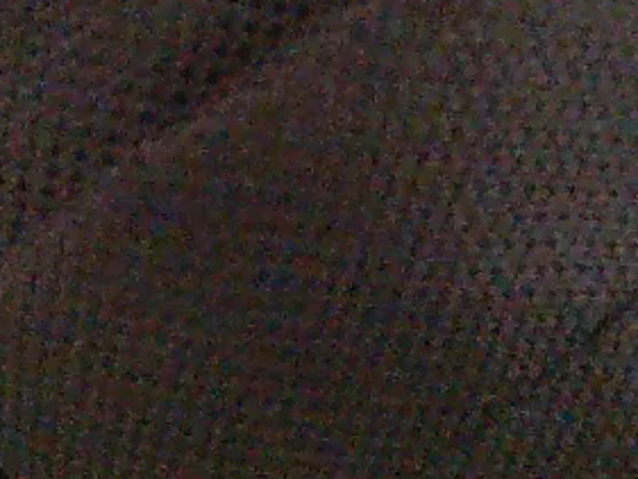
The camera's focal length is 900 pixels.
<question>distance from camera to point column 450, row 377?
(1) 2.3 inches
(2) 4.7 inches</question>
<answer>1</answer>
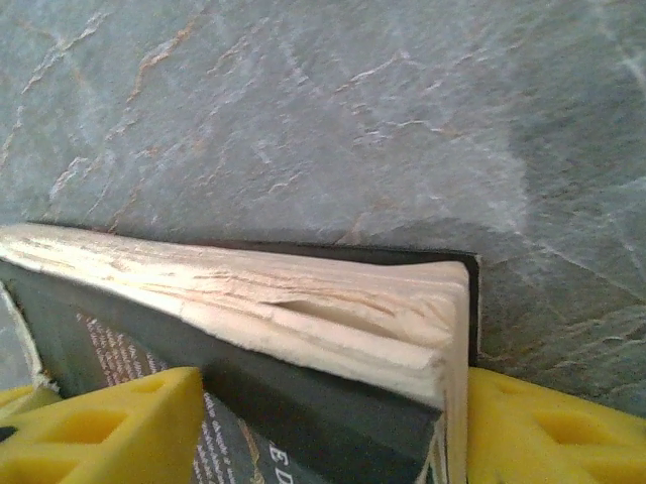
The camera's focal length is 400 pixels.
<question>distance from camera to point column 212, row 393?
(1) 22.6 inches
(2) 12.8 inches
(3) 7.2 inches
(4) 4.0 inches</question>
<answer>4</answer>
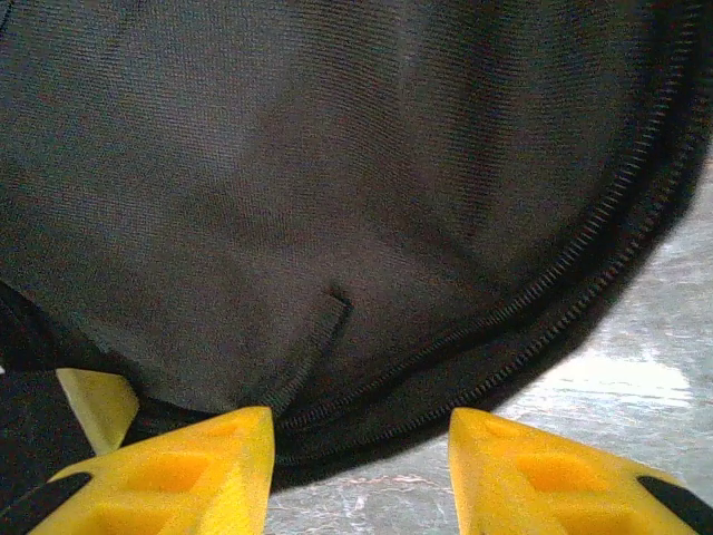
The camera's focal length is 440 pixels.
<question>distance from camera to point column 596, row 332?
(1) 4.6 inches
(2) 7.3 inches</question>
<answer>2</answer>
